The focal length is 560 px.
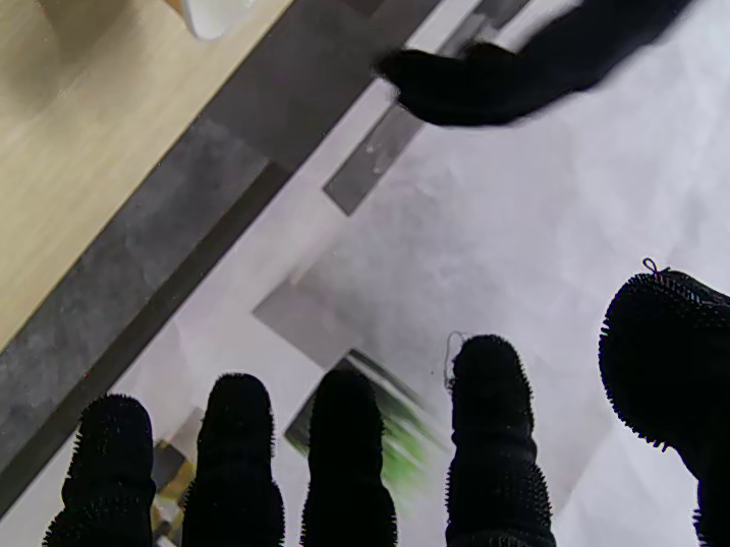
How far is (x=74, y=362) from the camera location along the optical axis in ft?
1.437

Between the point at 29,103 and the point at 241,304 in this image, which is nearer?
the point at 29,103

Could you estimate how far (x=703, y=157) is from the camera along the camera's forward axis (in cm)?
54.2

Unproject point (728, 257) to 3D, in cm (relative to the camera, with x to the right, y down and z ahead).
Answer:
(34.0, -1.4, 51.8)

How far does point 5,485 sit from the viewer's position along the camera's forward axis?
1.348 feet

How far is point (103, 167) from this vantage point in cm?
38.9

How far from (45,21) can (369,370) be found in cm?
33.3

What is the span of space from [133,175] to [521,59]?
325 millimetres

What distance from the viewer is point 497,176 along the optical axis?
521 millimetres

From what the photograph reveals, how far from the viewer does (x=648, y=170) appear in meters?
0.535

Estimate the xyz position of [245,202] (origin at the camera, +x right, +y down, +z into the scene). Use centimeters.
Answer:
(-10.3, -6.1, 48.7)

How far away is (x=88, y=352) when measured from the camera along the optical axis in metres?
0.442

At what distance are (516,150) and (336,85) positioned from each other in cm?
17.8

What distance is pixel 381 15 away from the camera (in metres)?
0.537

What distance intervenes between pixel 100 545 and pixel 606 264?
49.9 cm

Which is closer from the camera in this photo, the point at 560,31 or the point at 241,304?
the point at 560,31

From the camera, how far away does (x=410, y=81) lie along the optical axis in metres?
0.256

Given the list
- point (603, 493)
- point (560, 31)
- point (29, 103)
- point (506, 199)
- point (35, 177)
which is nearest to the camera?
point (560, 31)

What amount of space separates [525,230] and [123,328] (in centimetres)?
35.9

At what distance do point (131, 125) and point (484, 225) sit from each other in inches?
11.90

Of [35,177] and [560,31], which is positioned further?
[35,177]

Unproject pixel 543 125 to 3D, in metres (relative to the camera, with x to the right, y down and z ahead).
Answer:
(0.170, -0.141, 0.536)

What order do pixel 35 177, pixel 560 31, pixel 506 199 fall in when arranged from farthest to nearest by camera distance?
pixel 506 199 > pixel 35 177 > pixel 560 31
